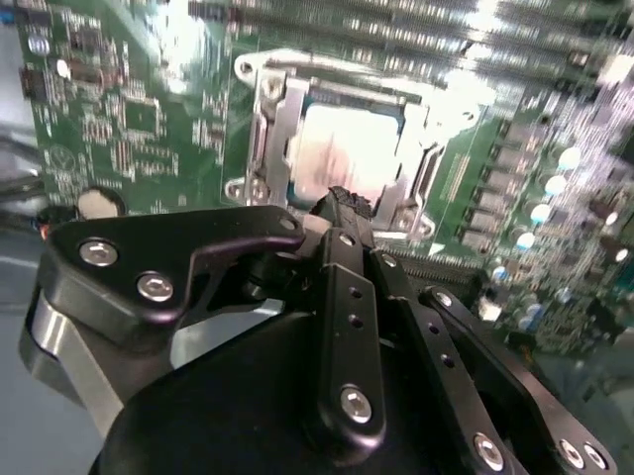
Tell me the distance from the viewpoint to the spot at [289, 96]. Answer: about 158 millimetres
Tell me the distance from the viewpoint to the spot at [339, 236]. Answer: about 120 millimetres
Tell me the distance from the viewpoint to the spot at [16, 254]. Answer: about 216 millimetres
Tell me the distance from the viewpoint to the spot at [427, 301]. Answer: about 116 millimetres
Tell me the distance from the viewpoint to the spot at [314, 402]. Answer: about 62 millimetres
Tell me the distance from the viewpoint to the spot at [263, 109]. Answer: about 164 millimetres
